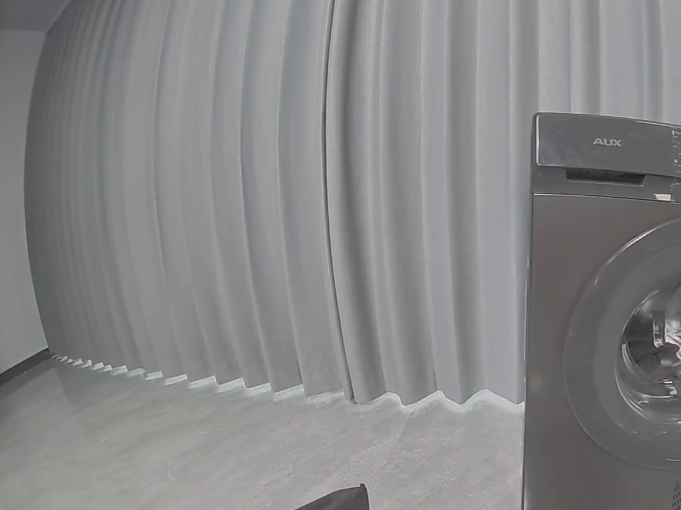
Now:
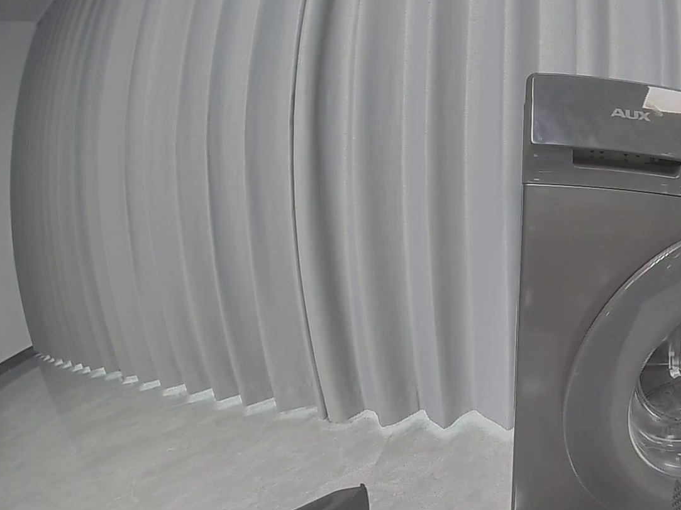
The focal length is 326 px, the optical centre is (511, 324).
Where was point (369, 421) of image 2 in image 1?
[391, 402]
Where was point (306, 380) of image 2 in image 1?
[333, 367]
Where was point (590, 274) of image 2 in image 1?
[580, 258]
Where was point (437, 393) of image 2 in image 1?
[455, 373]
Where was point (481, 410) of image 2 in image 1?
[493, 388]
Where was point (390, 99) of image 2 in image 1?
[410, 115]
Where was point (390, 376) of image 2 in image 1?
[411, 359]
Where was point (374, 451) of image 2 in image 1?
[397, 427]
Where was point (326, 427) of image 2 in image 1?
[351, 408]
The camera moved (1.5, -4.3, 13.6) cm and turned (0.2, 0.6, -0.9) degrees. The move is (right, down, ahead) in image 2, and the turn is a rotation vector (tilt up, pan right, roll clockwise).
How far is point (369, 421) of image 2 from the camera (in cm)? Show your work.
Same point in image 1: (391, 402)
Lens distortion: too large to triangulate
Estimated depth ≈ 106.2 cm
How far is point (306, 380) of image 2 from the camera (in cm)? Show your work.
Same point in image 1: (333, 367)
Lens distortion: too large to triangulate
Estimated depth ≈ 102.6 cm
